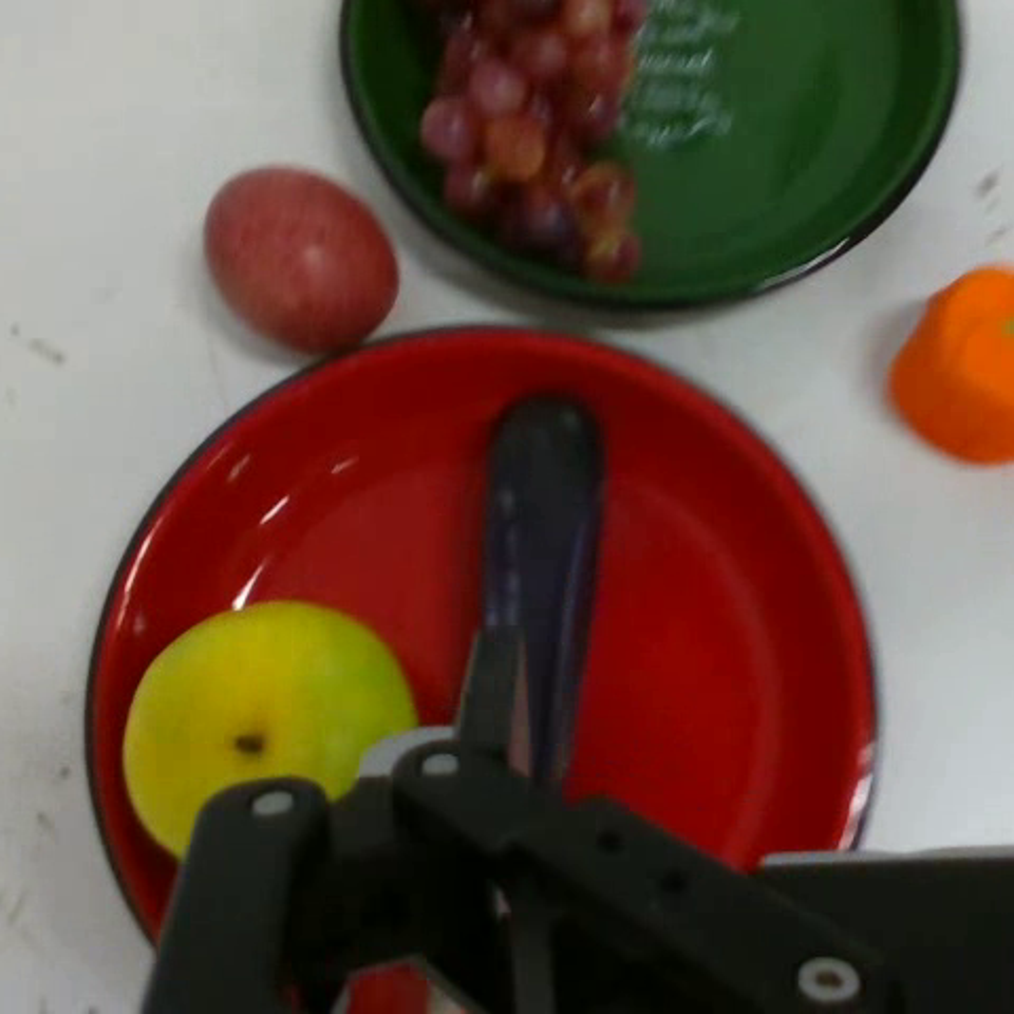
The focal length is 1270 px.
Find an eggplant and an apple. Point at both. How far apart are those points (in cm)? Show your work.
Eggplant: pixel (539, 550), depth ~ 39.5 cm
Apple: pixel (269, 719), depth ~ 35.6 cm
Offset in the image plane ~ 8.6 cm
Depth offset = 39.5 - 35.6 = 3.9 cm
Distance = sqrt(offset in the image plane**2 + depth offset**2) = sqrt(8.6**2 + 3.9**2) = 9.4 cm
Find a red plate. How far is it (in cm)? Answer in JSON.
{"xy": [765, 634], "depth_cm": 41.5}
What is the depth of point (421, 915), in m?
0.132
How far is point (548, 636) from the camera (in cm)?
39.0
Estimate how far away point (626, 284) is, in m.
0.438
